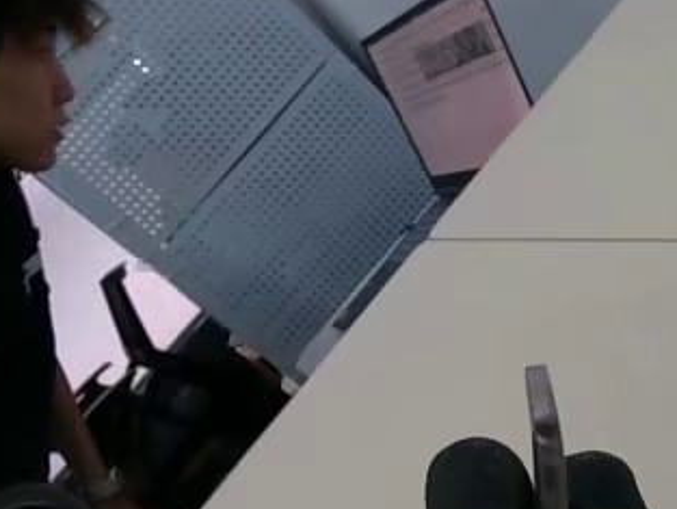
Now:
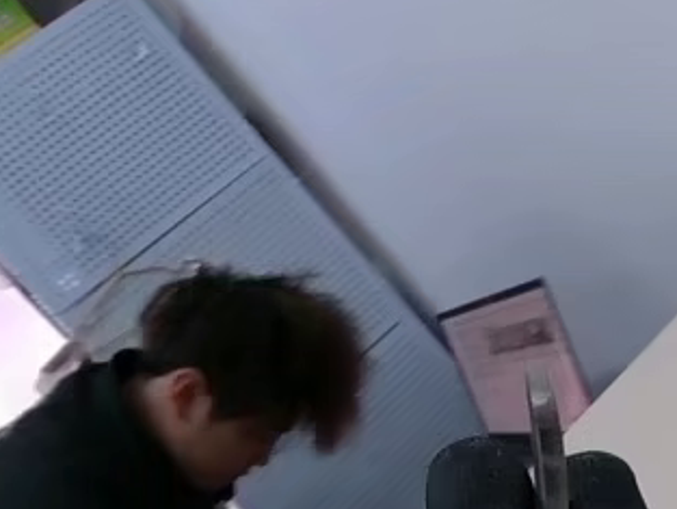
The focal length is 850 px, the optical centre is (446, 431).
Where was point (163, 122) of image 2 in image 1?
out of view
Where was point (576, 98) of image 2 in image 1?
out of view
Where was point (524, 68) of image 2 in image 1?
out of view
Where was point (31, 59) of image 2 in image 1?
out of view
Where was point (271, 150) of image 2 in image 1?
out of view
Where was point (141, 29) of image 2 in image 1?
out of view
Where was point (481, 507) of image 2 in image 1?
on the gripper
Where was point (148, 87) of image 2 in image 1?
out of view
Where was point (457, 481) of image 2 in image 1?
on the gripper
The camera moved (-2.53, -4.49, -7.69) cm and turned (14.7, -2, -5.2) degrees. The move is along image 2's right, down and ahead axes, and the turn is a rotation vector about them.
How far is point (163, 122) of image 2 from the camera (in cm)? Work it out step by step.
In image 1: out of view, so can't triangulate
Estimated depth: about 141.0 cm
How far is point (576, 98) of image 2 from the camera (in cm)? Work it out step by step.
In image 1: out of view, so can't triangulate
Estimated depth: about 89.5 cm
